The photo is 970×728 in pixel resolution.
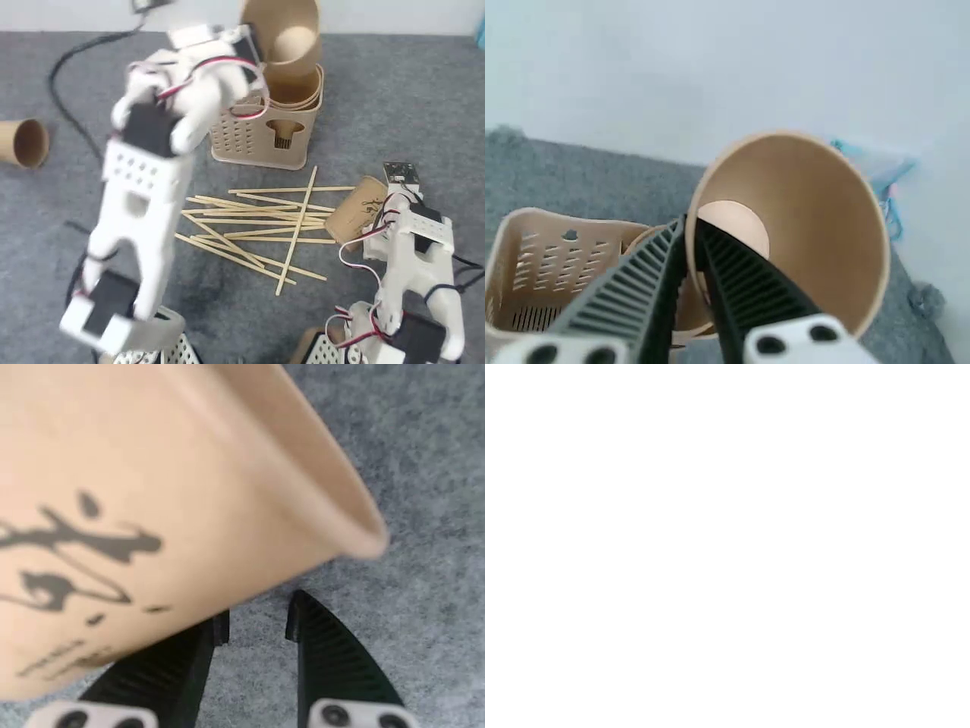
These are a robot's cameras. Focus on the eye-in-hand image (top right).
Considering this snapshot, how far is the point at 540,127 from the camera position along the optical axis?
433 millimetres

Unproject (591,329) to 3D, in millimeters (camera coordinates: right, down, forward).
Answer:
(-31, 34, 80)

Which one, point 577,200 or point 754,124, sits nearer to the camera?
point 577,200

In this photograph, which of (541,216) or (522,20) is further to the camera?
(522,20)

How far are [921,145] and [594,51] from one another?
620 mm

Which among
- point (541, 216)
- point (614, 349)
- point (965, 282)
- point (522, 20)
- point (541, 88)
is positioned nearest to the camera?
point (614, 349)

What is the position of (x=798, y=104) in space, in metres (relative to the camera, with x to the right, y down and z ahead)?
(0.109, -0.116, 0.510)

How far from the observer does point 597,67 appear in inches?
15.03

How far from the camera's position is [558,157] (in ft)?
1.443

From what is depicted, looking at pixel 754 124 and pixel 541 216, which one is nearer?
pixel 541 216

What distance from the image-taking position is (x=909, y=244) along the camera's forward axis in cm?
71.8

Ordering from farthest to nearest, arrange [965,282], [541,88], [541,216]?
[965,282] > [541,88] > [541,216]

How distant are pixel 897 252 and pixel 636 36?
2.191 ft

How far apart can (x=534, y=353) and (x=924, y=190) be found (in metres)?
0.775

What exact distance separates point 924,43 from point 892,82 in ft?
0.218

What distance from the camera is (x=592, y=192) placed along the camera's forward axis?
0.434 metres

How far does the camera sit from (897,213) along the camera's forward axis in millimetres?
748

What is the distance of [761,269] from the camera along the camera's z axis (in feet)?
0.333

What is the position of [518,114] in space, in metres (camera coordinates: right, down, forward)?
(-0.247, -0.082, 0.409)

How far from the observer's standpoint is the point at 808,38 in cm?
41.6

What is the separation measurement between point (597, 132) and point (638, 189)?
0.308ft

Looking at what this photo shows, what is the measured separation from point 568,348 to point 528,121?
422 millimetres

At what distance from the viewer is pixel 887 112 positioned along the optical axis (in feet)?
1.892
